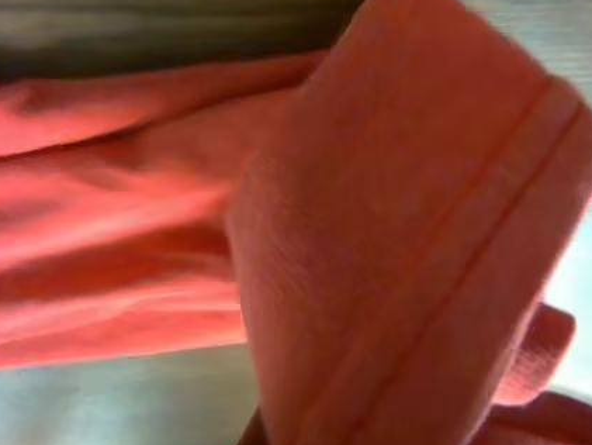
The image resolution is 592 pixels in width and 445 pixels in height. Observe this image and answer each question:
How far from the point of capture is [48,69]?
0.160 meters

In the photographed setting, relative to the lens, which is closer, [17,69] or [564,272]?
[17,69]

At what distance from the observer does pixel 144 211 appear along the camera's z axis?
7.16 inches

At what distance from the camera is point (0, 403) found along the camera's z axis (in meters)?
0.261

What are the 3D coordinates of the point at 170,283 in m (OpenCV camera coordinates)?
(-0.052, 0.026, 0.196)

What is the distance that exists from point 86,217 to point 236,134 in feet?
0.224

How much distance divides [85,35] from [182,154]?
49 mm

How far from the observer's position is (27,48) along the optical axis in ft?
0.511

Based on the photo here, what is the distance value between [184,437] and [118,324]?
0.111m

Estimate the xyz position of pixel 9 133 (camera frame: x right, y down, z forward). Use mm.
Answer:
(-100, -31, 165)

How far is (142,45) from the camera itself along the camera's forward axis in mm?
156

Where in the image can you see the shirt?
[415, 249]

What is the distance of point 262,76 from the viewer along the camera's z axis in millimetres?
159

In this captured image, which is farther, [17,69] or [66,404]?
[66,404]

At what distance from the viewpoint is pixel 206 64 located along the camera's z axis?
0.160 m

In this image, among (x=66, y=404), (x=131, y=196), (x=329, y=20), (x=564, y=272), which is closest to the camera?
(x=329, y=20)

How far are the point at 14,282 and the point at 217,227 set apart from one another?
0.087 metres

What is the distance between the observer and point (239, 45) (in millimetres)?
156
